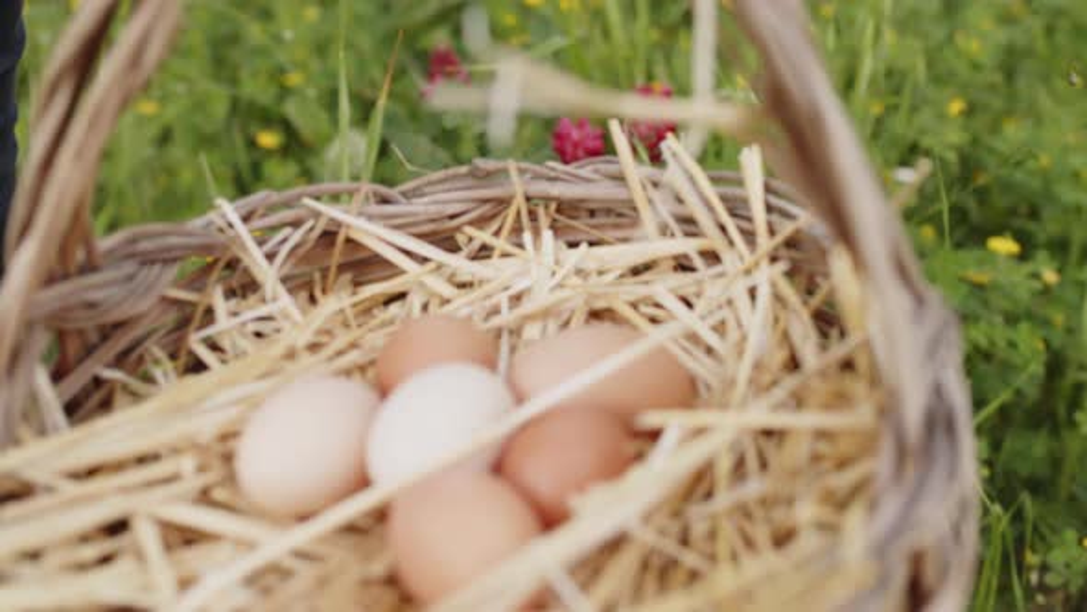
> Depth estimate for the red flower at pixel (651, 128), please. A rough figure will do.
roughly 73 centimeters
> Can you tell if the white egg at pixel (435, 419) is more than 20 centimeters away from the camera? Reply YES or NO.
YES
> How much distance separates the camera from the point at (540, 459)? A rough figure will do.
roughly 52 centimeters
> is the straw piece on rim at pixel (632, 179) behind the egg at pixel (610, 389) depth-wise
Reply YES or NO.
YES
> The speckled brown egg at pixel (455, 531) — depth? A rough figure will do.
roughly 49 centimeters
